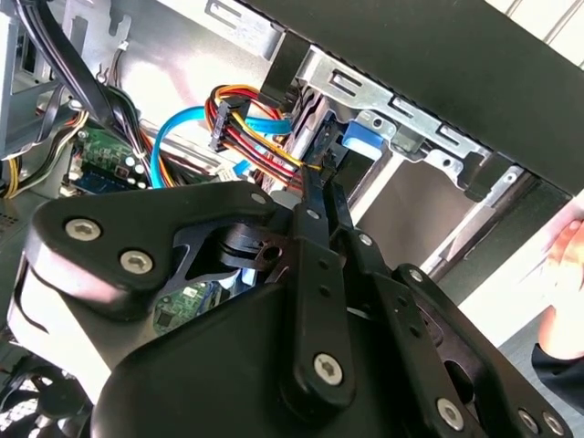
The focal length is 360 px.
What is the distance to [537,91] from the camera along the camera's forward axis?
0.411ft

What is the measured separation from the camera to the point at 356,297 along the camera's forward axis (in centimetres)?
10.4

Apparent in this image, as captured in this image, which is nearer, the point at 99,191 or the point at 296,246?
the point at 296,246

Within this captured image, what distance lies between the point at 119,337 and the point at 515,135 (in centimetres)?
14.3

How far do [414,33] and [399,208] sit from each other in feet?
0.524

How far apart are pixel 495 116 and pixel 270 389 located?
4.79 inches

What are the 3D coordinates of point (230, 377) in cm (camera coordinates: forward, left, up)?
(6.2, 1.0, -2.8)

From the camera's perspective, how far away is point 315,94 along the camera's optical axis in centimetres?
20.2

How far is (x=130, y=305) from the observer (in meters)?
0.067

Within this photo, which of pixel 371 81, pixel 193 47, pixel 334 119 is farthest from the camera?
pixel 193 47

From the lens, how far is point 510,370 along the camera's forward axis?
0.092 m

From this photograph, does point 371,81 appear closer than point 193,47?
Yes

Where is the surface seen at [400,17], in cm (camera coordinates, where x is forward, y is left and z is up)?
(11.5, -3.5, 6.4)

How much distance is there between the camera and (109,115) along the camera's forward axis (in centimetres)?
21.1

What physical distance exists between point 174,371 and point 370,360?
0.043m

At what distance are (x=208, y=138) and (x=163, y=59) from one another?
0.070 m

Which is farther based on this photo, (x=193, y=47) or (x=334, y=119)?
(x=193, y=47)

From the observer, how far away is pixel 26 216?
316 millimetres

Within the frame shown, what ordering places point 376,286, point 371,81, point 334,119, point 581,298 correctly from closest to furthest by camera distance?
point 376,286 → point 371,81 → point 334,119 → point 581,298

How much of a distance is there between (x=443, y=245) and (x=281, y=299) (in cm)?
11.0

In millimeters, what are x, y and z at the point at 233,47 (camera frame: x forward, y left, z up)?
(278, 45, 131)

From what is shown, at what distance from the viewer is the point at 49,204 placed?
71mm

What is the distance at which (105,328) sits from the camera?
0.219ft
